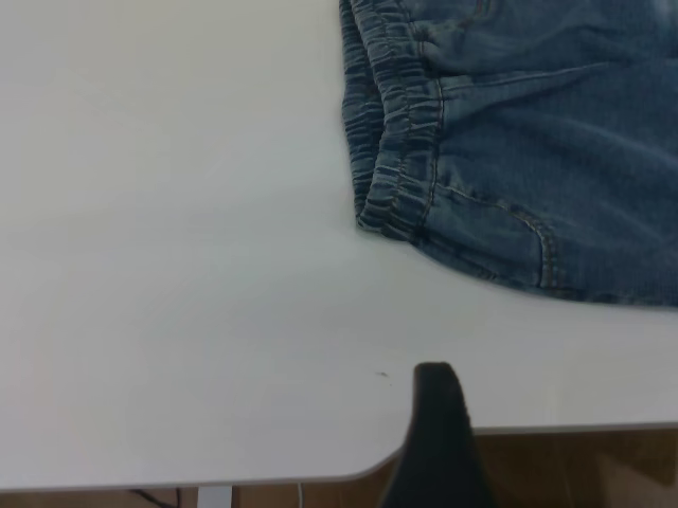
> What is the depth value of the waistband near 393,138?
about 41.9 centimeters
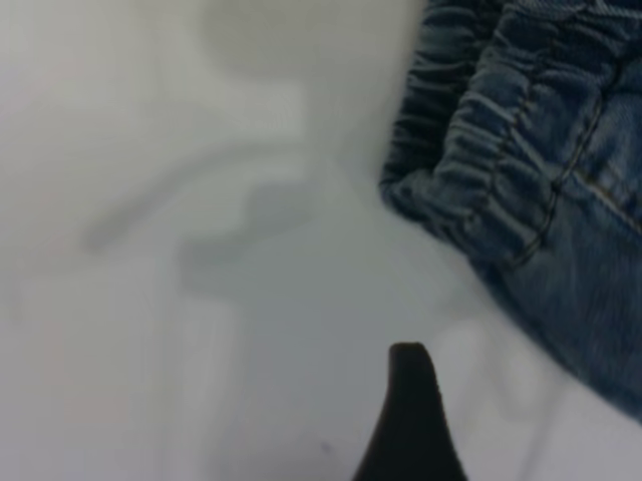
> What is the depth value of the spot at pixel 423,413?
about 10.0 centimeters
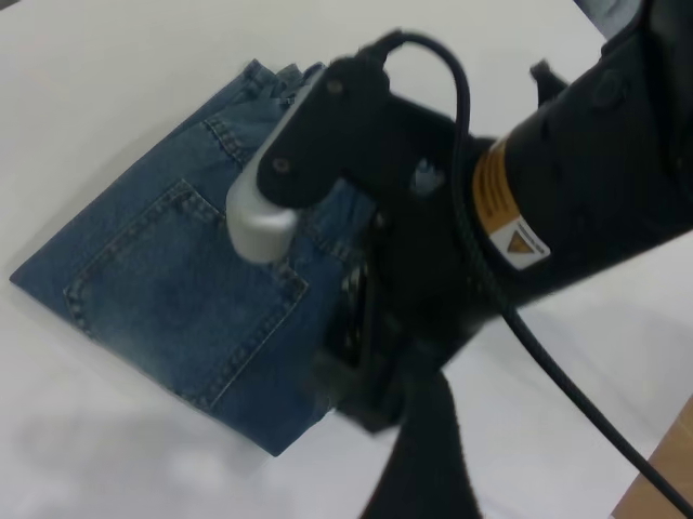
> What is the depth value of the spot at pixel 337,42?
about 45.5 centimeters
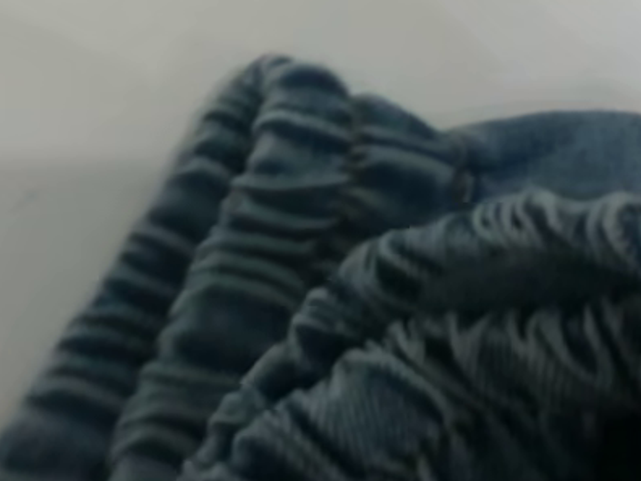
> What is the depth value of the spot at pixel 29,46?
about 19.5 centimeters
